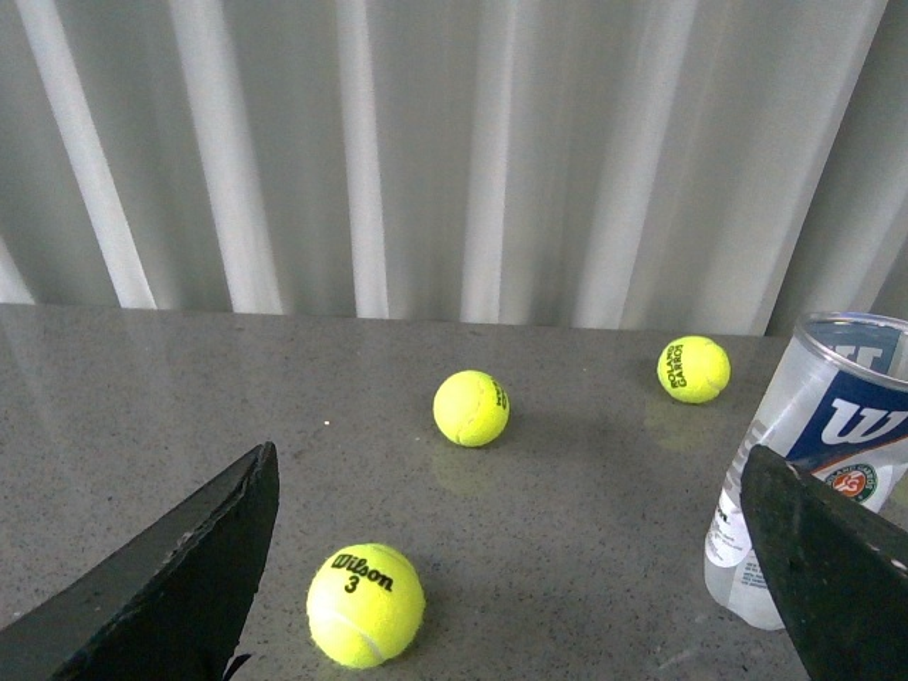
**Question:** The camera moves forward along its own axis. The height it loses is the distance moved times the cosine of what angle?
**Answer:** 60 degrees

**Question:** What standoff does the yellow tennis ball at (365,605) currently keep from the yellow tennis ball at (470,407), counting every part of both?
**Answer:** 6.1 inches

